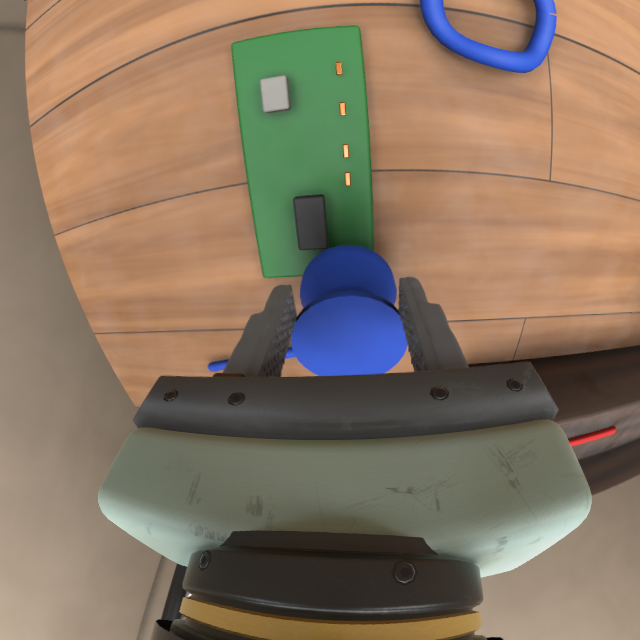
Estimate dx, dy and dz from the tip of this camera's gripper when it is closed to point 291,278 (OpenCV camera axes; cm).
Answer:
(-3.7, -2.2, 8.6)

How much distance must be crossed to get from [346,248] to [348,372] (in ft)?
0.26

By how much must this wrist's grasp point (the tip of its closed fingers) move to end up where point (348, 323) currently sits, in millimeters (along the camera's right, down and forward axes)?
(1, 14, 2)

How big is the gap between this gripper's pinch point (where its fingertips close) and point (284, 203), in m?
0.10

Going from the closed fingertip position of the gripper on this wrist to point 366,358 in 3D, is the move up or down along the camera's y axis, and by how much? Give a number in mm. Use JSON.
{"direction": "down", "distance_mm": 35}

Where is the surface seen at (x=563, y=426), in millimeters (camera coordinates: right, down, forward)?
(344, 150, 317)

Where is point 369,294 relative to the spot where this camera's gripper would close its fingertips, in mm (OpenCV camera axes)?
(11, -1, -7)

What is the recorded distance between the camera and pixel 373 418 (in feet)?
0.21

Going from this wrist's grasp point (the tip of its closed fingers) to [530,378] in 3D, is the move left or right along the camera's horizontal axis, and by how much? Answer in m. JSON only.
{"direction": "right", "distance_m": 0.041}

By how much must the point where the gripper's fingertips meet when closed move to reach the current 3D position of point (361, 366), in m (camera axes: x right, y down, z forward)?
(0.011, 0.041, 0.023)

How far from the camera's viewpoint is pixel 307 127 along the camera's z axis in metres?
0.18

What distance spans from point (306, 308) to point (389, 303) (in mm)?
44

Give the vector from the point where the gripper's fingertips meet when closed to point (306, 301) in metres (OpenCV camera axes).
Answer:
(-0.023, 0.000, 0.043)

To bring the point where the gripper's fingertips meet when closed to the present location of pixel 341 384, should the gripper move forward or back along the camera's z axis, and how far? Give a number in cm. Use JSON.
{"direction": "back", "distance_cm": 8.8}

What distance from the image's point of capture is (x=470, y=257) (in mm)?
224

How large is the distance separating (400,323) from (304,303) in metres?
0.07

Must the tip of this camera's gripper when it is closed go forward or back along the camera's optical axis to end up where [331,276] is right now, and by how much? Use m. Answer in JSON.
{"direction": "forward", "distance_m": 0.025}

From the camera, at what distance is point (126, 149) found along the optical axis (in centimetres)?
19.2

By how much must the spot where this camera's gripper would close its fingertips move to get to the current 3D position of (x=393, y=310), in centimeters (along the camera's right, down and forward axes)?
(2.4, 0.7, -0.5)

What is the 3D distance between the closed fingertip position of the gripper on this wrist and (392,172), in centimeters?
10.5
